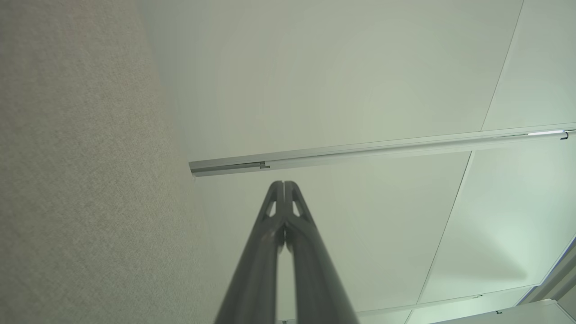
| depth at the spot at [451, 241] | 1.030m. |
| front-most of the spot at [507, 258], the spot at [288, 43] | The spot at [288, 43]. |
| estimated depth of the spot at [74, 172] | 0.161m. |
